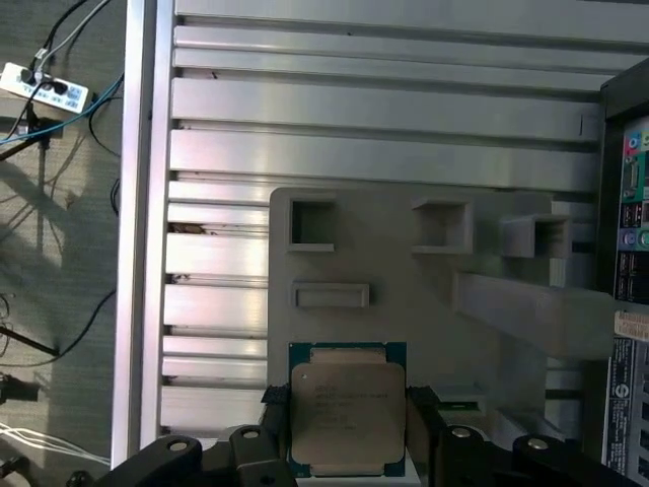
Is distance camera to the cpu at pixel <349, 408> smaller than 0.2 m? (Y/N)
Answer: Y
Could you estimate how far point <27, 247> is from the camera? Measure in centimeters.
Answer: 112.5 cm
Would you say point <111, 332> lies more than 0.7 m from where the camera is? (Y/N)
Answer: Y
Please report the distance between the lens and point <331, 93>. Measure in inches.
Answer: 12.1 in
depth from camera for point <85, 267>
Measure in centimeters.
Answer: 113.0 cm
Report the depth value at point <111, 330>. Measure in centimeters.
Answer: 113.6 cm
